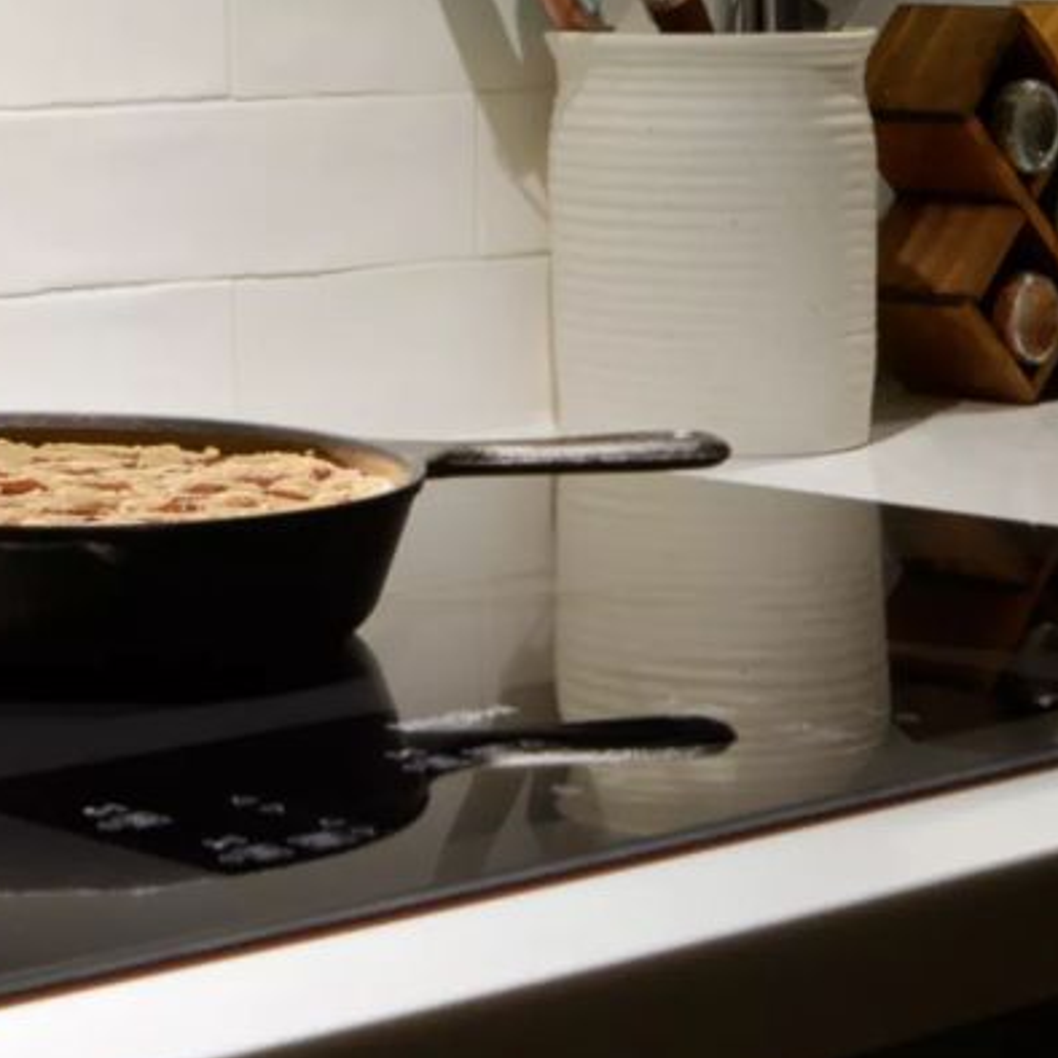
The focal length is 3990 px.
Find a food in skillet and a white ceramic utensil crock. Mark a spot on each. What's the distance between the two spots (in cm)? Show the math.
Food in skillet: pixel (17, 484), depth ~ 129.6 cm
White ceramic utensil crock: pixel (718, 234), depth ~ 169.1 cm
Gap in the image plane ~ 31.1 cm
Depth gap = 169.1 - 129.6 = 39.5 cm
Straight-line distance = sqrt(gap in the image plane**2 + depth gap**2) = sqrt(31.1**2 + 39.5**2) = 50.3 cm
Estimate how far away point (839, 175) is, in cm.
170.2
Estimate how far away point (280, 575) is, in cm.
122.4
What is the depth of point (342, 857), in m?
1.063
